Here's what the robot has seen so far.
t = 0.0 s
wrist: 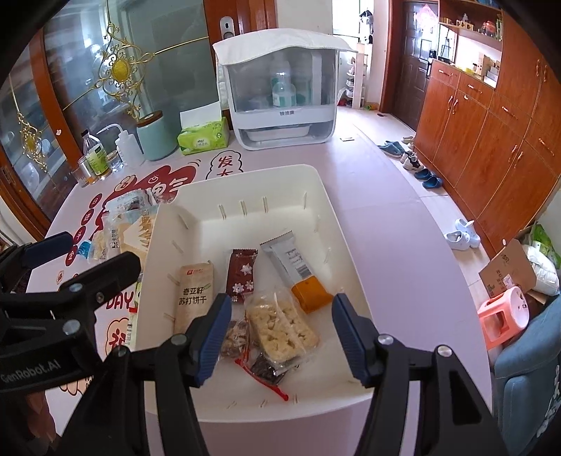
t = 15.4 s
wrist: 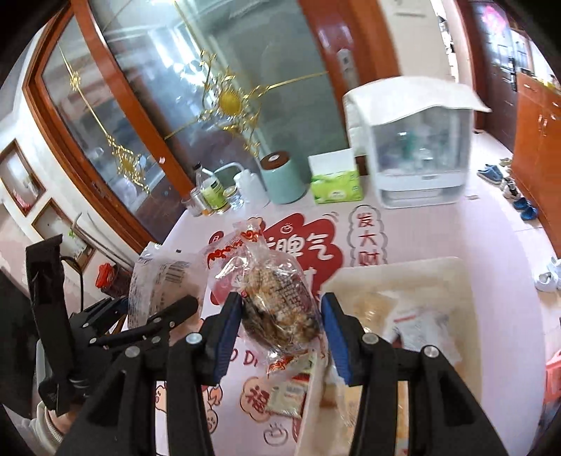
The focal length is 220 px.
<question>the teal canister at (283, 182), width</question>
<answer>10.4 centimeters</answer>
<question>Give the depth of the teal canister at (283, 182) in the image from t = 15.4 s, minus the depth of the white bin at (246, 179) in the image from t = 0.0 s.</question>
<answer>26.7 centimeters</answer>
